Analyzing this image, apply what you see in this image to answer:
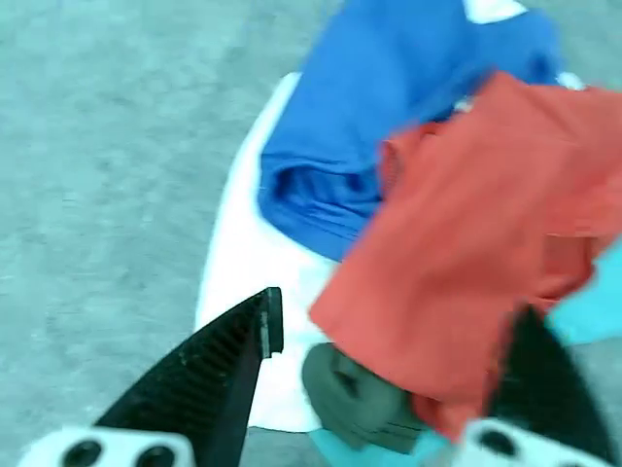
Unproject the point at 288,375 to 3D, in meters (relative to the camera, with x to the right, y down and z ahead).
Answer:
(-0.007, 0.097, 0.292)

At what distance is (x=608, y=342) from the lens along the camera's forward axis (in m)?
0.34

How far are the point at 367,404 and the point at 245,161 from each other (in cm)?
16.7

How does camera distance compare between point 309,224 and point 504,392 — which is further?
point 309,224

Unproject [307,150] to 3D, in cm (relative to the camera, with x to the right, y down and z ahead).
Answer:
(0.5, -4.6, 26.4)

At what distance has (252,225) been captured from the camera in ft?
0.97

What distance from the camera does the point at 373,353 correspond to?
227 millimetres

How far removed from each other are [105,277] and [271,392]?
13.0 centimetres

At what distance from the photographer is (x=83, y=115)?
0.28 m

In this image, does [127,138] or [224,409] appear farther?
[127,138]

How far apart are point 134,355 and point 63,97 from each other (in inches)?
6.66

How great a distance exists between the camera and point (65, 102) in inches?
11.00

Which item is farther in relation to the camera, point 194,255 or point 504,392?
point 194,255

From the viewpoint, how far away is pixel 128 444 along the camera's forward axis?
7.2 centimetres

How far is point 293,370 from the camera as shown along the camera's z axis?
0.957 ft

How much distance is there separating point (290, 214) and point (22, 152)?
170mm

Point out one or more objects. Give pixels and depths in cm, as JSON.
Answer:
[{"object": "white shirt", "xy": [254, 264], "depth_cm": 29.6}]

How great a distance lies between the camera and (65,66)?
279mm
